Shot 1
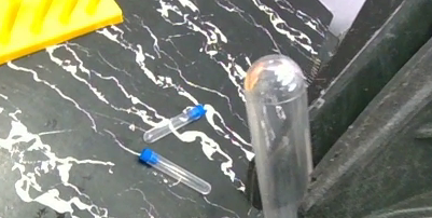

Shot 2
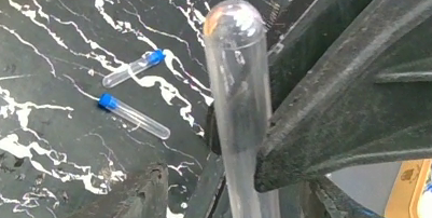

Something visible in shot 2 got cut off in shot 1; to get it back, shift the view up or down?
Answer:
Down.
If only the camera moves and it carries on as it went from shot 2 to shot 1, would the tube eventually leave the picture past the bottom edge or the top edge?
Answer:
The bottom edge.
